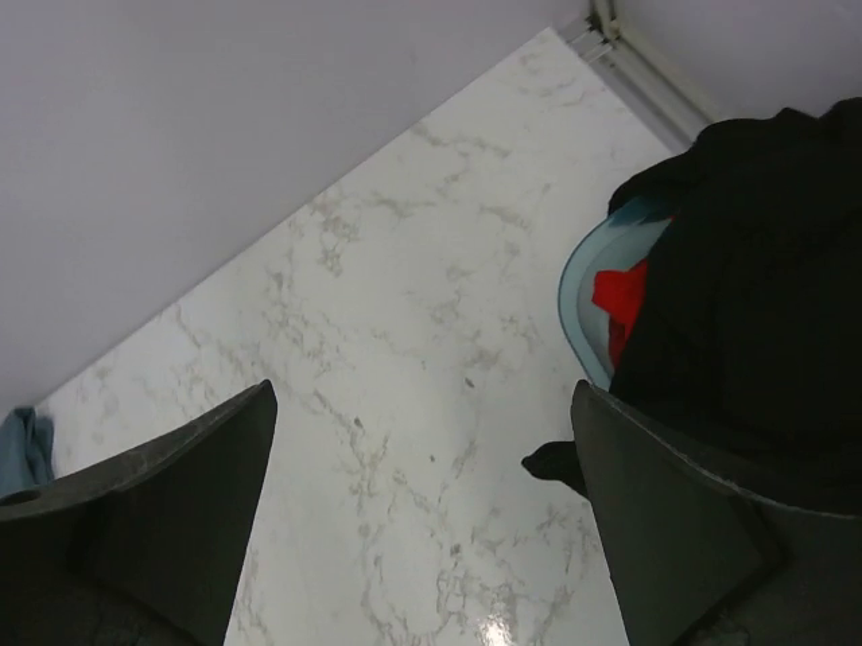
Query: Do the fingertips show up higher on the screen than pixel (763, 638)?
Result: yes
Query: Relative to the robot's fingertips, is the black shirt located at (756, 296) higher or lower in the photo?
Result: higher
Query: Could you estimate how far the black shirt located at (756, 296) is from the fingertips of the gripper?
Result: 25.4 cm
